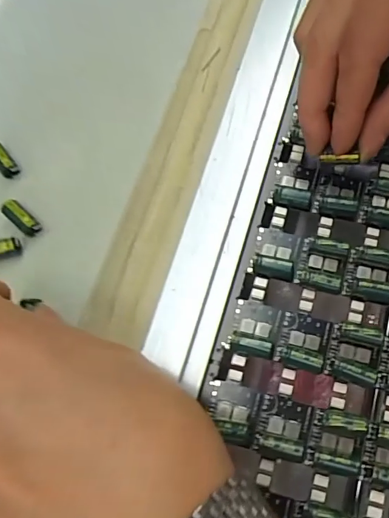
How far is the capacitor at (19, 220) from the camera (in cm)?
22.2
